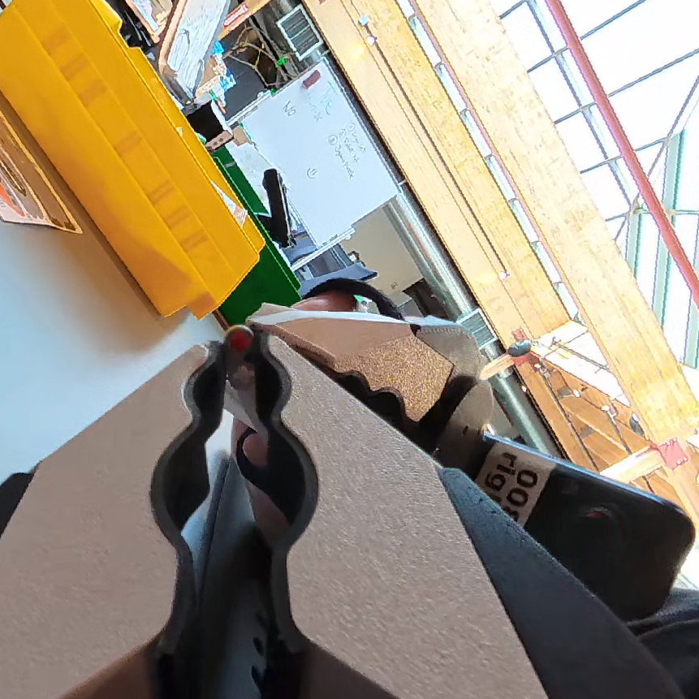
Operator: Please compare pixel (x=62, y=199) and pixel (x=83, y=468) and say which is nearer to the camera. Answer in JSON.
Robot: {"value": "pixel (x=83, y=468)"}
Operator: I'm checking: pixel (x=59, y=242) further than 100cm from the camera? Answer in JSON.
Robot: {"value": false}
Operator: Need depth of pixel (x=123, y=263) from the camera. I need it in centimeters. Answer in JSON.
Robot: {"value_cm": 55.1}
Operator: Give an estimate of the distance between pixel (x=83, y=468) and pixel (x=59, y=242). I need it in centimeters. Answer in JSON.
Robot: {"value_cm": 39.2}
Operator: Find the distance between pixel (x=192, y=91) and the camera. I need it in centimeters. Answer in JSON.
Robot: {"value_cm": 150.4}
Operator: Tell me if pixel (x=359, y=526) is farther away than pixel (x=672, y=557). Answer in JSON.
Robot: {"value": false}
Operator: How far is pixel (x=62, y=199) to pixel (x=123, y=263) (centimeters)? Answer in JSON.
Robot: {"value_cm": 7.7}
